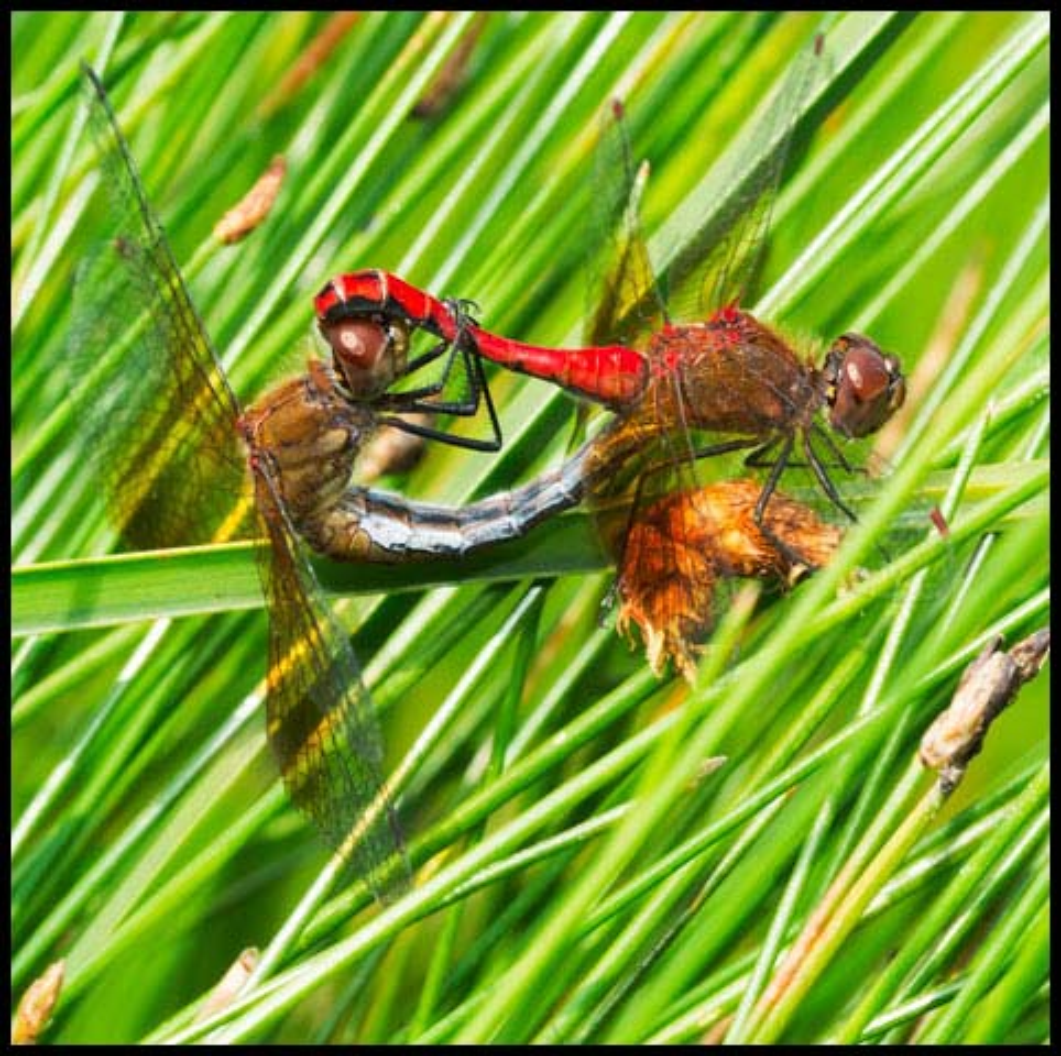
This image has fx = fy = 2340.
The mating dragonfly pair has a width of 5.1 cm.
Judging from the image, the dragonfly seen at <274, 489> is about 5.7 cm long.
